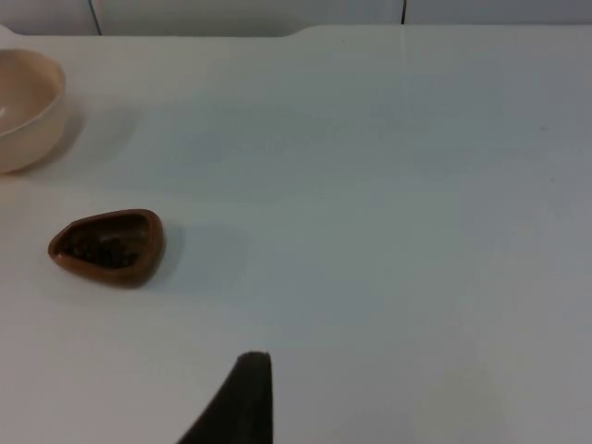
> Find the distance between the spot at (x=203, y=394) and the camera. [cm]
40.8 centimetres
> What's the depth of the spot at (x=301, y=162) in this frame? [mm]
561 millimetres
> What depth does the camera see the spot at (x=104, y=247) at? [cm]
48.8 centimetres
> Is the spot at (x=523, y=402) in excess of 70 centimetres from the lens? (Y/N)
N
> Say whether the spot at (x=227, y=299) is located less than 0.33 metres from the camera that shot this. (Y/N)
N
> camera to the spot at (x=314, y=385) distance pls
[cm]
40.8 centimetres
